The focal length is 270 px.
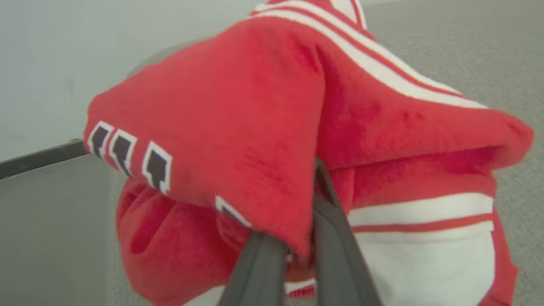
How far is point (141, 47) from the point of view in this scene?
63.5 cm

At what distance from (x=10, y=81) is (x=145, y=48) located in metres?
0.29

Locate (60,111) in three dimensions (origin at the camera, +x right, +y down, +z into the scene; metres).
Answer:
(-0.505, -0.099, 0.677)

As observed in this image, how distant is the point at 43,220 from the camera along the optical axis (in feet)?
2.25

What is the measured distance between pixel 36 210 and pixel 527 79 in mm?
999

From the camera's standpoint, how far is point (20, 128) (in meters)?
0.68

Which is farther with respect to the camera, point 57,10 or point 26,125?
point 26,125

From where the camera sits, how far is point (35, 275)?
592 millimetres

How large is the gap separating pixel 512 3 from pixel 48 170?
3.633 feet

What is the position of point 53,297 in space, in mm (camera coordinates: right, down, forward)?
(-460, 304, 557)

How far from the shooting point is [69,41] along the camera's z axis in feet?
1.91

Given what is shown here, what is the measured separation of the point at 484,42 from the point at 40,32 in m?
0.75

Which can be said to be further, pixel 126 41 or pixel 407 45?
pixel 126 41

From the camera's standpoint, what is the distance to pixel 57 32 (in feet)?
1.85

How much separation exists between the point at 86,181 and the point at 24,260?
0.752 ft

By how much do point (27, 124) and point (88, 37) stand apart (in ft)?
0.93

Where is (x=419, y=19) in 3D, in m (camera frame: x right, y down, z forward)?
(0.211, -0.193, 0.397)

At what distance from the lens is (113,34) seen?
1.966 ft

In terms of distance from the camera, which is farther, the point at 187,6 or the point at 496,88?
the point at 187,6

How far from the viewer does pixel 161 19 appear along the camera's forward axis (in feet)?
1.99

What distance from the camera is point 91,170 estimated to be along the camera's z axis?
2.568 feet

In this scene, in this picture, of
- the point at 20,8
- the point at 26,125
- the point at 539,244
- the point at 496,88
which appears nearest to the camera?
the point at 539,244

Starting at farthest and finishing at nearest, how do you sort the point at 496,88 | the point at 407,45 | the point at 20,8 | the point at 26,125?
the point at 26,125, the point at 20,8, the point at 407,45, the point at 496,88
